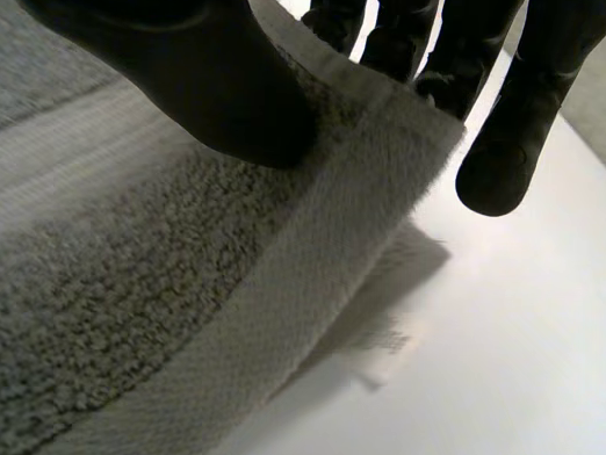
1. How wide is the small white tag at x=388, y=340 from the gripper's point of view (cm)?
2.5 cm.
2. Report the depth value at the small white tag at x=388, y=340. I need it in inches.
8.4 in.
